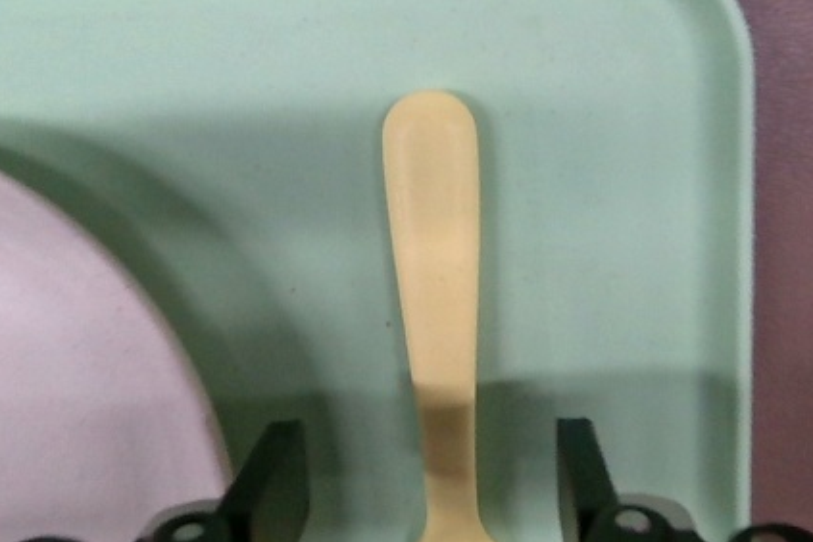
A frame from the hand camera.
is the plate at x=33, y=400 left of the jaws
Yes.
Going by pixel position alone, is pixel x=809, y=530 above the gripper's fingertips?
No.
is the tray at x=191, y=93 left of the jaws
Yes.
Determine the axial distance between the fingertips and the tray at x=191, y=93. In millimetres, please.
About 27 millimetres.
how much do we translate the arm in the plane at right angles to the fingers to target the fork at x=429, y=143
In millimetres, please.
Left: 0 millimetres, then up: 68 millimetres.
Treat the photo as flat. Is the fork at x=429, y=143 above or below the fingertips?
Above.
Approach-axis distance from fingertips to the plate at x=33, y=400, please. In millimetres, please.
About 28 millimetres.
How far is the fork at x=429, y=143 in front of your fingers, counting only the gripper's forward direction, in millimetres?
About 13 millimetres.
